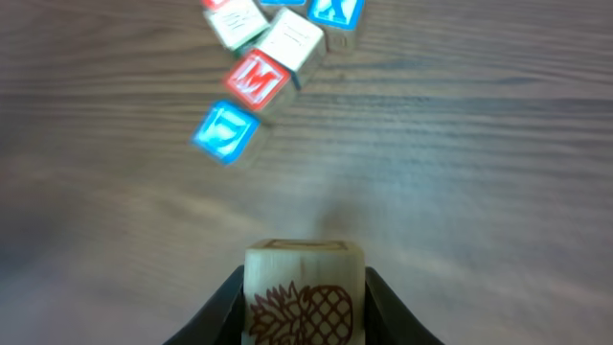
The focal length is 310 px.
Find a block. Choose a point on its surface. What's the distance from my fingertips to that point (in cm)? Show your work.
Where the fingertips would meet: pixel (303, 285), depth ≈ 9.5 cm
Block: pixel (231, 135), depth ≈ 18.5 cm
Forward = object depth − fingertip depth = 18.5 − 9.5 = 9.0 cm
Right of the fingertips ≈ -4.3 cm
Down from the fingertips ≈ -5.6 cm
Straight-line distance = √(forward² + right² + down²) = √(9.0² + (-4.3)² + (-5.6)²) = 11.4 cm
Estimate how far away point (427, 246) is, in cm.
19.0
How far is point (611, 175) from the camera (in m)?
0.181
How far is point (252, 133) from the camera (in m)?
0.184
